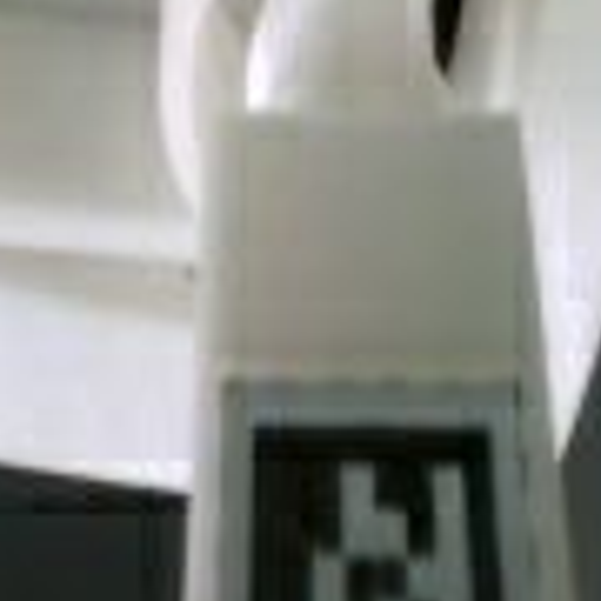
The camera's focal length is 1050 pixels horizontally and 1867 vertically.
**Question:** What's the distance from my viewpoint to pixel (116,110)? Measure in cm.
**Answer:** Pixel (116,110) sits about 14.9 cm away.

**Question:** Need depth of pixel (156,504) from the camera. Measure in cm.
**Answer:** It's roughly 20.5 cm from the lens.

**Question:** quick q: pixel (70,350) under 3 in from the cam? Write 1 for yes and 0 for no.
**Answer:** 0

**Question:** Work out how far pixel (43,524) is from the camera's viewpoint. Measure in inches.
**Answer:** I'd estimate 8.1 in.

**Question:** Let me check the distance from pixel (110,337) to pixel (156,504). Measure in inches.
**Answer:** Roughly 2.3 in.

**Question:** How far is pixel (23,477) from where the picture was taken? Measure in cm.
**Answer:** 20.1 cm.

